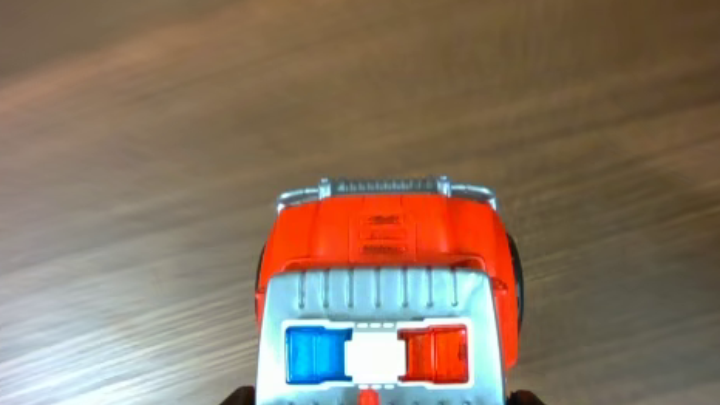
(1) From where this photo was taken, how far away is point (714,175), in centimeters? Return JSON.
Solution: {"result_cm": 21.5}
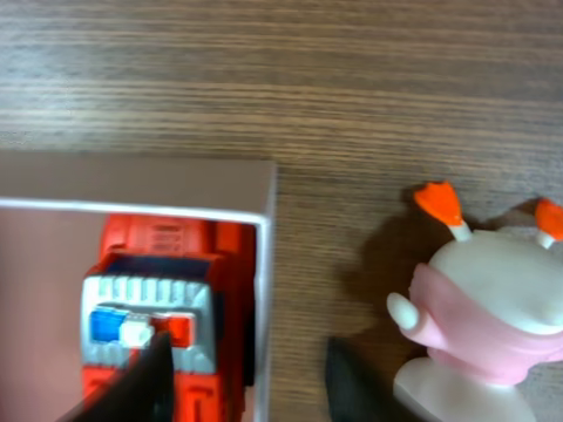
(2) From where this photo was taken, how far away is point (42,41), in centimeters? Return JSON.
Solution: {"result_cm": 15.4}
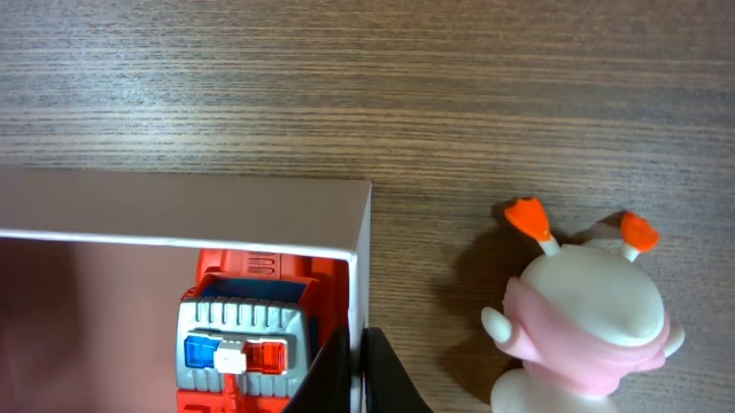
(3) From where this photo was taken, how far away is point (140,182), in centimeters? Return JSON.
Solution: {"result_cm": 15.1}
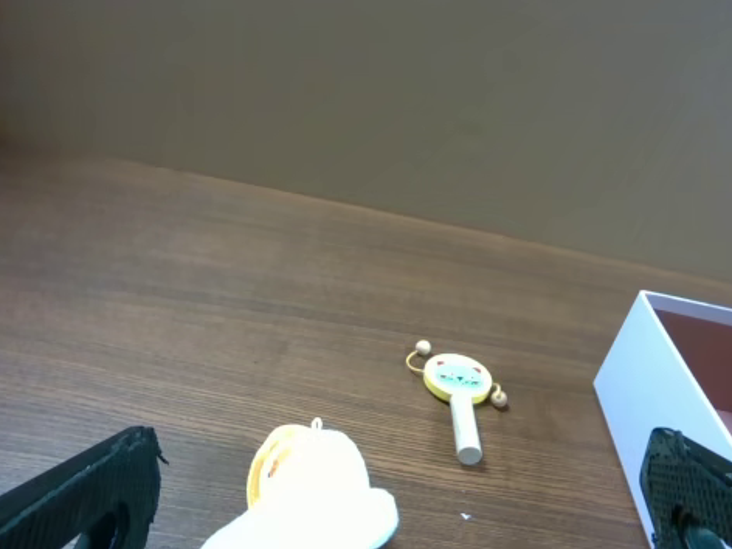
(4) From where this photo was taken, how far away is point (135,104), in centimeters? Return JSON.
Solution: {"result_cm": 60.3}
